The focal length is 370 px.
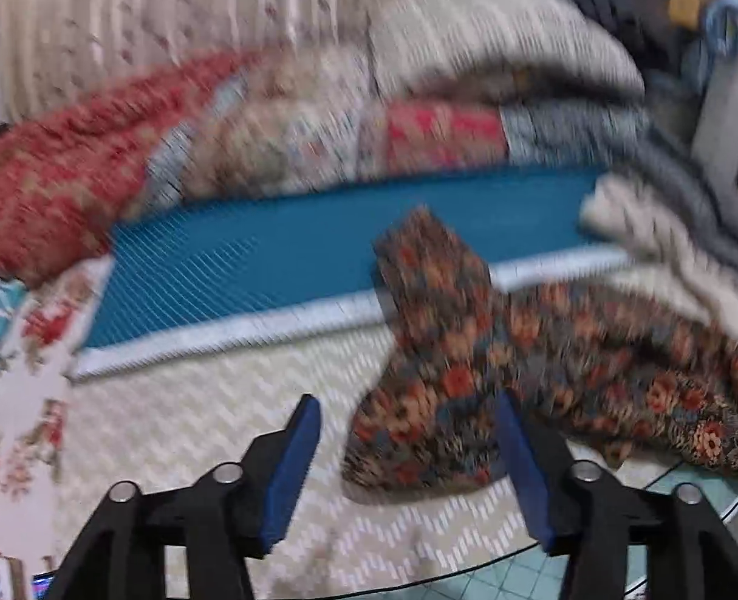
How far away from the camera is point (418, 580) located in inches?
8.54

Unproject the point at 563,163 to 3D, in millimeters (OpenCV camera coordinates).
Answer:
(387, -279, 642)

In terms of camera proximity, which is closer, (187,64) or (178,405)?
(178,405)

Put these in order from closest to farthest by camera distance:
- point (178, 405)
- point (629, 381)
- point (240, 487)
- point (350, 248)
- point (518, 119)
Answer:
point (240, 487), point (629, 381), point (178, 405), point (350, 248), point (518, 119)

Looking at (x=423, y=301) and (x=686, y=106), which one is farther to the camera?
(x=686, y=106)

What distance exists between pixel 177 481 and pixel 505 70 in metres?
0.81

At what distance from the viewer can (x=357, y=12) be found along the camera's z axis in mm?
915

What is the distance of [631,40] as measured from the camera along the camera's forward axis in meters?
0.57

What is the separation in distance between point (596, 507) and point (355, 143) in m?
0.63

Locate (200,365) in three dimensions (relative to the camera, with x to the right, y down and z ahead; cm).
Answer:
(-19.1, 7.2, 38.5)

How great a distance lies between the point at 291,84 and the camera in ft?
2.52

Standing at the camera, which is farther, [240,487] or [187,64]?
[187,64]

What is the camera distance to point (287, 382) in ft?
1.20

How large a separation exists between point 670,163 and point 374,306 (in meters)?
0.51

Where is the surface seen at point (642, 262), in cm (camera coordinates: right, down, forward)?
(39.1, -5.6, 43.1)

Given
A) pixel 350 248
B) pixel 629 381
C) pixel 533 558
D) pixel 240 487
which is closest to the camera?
pixel 240 487

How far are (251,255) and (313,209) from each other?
0.441ft

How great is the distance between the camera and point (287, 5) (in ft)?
2.87

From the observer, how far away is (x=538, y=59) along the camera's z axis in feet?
1.83

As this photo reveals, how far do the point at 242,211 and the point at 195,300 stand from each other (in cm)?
20.6

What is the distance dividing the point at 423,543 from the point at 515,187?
0.57 metres

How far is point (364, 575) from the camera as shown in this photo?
22.4cm

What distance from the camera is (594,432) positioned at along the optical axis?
0.879 feet
